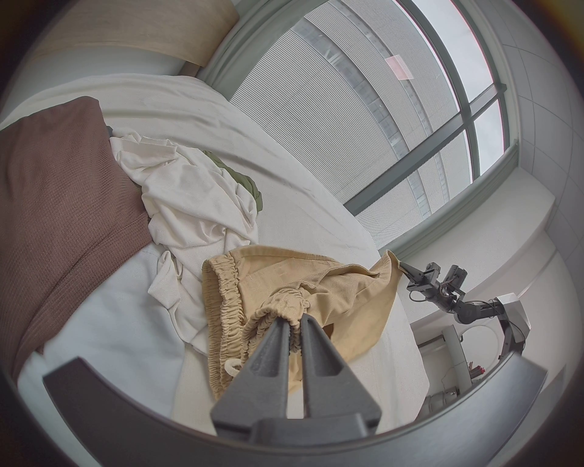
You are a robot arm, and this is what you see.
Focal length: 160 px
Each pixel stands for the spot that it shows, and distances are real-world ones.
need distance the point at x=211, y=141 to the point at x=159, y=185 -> Between the point at x=211, y=141 and the point at x=159, y=185, the distance is 282mm.
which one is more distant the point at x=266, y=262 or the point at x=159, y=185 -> Of the point at x=266, y=262 and the point at x=159, y=185, the one with the larger depth is the point at x=266, y=262.
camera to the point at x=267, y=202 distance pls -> The depth of the point at x=267, y=202 is 386mm.
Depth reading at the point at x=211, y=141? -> The point at x=211, y=141 lies at roughly 345mm from the camera.
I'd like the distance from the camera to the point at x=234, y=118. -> The depth of the point at x=234, y=118 is 595mm.
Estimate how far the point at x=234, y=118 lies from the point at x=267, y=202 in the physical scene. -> The distance separating the point at x=267, y=202 and the point at x=234, y=118 is roughly 534mm.
